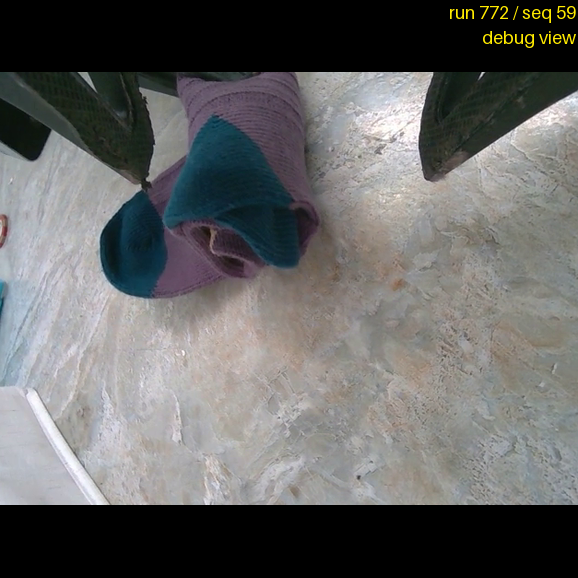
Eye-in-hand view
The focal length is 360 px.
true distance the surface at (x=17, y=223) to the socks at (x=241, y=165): 38.9 cm
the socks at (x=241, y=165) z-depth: 12.1 cm
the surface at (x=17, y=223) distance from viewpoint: 39.0 cm
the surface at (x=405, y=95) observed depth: 13.6 cm
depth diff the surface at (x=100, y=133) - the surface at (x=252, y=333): -10.0 cm
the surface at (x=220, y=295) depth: 18.6 cm
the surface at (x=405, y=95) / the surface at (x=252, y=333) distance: 11.8 cm
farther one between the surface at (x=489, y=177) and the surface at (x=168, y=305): the surface at (x=168, y=305)
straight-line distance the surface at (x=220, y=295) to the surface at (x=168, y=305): 4.4 cm
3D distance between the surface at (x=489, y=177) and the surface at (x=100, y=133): 11.2 cm
